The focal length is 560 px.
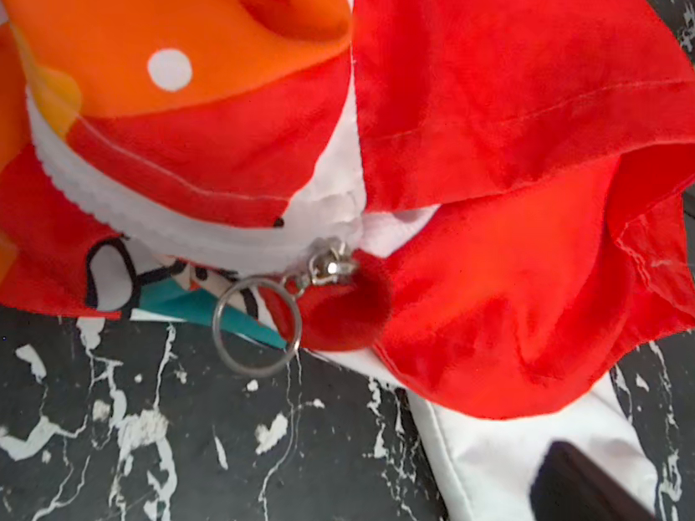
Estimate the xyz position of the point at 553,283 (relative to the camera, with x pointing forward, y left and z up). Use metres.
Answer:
(0.202, -0.066, -0.005)

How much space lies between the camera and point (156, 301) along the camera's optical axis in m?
0.16

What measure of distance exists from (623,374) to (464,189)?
0.700 feet

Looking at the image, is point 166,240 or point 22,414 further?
point 22,414

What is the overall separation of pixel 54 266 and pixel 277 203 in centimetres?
5.7

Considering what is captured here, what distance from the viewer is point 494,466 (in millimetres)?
237

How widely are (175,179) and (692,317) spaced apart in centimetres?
31.3

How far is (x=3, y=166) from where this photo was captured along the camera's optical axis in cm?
11.9

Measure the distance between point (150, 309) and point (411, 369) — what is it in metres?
0.08

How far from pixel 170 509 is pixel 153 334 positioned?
51mm

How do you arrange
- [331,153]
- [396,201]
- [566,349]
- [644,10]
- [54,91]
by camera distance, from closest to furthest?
[54,91] → [331,153] → [396,201] → [644,10] → [566,349]

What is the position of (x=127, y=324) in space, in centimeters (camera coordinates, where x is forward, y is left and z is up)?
(18.1, 7.3, -1.9)

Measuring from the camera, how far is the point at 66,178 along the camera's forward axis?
0.10 metres

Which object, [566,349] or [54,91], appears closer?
[54,91]

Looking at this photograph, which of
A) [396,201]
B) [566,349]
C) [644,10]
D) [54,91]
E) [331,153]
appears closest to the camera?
[54,91]

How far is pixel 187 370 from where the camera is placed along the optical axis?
192 millimetres

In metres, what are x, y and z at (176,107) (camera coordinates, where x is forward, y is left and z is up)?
(0.097, 0.031, 0.026)

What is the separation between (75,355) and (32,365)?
0.01m

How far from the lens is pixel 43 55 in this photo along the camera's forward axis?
88 millimetres

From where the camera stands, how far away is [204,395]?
7.70 inches

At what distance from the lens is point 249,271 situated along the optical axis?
5.11 inches

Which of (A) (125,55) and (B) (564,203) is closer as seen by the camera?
(A) (125,55)

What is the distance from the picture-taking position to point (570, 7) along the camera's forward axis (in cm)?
17.1
